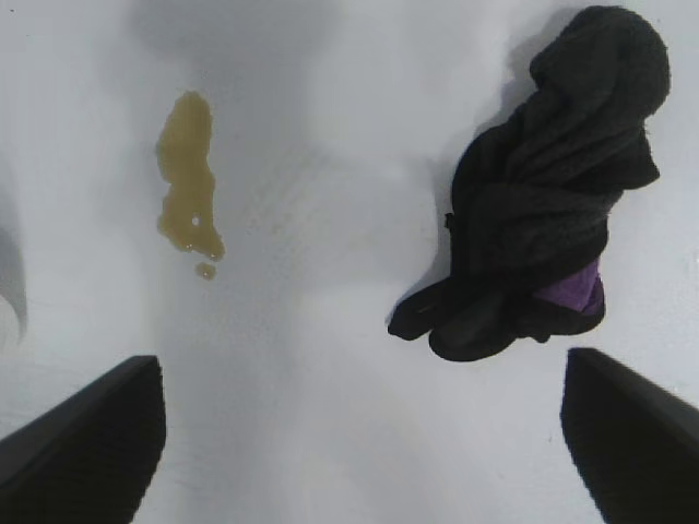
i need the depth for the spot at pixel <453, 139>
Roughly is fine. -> 24 cm, roughly.
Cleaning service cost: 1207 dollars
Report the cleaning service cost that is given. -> The cleaning service cost is 1207 dollars.
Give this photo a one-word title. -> Spill
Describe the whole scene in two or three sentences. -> A crumpled black cloth with a small purple patch lies on a pale, smooth surface, to the right of an elongated amber-brown puddle with a small drop below it. Two dark, blurry gripper fingers reach in from the lower corners, and part of a pale rounded object shows at the left edge.
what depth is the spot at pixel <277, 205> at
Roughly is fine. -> I'd say 27 cm.
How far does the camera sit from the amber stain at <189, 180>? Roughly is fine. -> Approximately 28 cm.
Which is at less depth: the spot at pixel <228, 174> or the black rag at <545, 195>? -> The nearer one is the black rag at <545, 195>.
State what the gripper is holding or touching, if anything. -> Nothing
